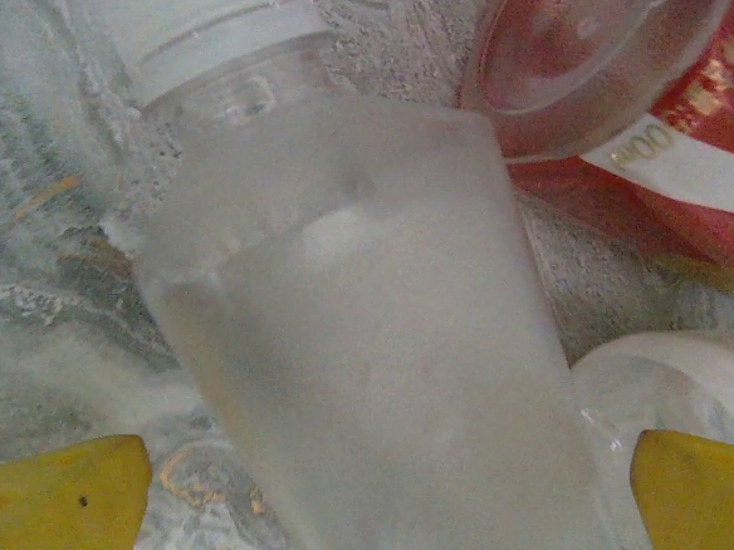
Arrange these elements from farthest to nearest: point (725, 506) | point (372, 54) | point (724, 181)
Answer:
point (372, 54), point (724, 181), point (725, 506)

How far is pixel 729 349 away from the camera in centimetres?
12.0

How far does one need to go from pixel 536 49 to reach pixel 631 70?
28 millimetres

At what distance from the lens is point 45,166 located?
0.310 ft

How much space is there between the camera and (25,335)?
0.097 m

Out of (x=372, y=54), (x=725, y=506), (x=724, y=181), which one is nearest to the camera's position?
(x=725, y=506)

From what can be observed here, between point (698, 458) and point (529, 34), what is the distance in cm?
8.9

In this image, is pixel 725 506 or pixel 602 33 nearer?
pixel 725 506

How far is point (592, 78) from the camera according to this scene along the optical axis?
86mm

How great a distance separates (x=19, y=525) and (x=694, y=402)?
12.9 centimetres

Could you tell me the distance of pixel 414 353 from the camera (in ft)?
0.208

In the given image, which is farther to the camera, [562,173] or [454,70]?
[454,70]

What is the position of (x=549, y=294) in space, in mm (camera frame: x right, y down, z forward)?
(57, 6, 153)

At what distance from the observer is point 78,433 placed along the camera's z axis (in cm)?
10.4

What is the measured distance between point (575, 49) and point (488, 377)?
6.6 centimetres

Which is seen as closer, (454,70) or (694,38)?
(694,38)

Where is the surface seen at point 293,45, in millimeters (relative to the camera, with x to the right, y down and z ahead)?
(-10, -32, 69)

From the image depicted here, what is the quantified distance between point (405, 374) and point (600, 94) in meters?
0.060

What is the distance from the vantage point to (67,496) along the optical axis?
0.073m

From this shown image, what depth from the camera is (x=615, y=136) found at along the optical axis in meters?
0.081

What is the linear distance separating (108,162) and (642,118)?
0.098 meters

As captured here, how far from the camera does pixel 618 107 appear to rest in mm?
81

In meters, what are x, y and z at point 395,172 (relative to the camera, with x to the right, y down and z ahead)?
(0.004, -0.013, 0.062)
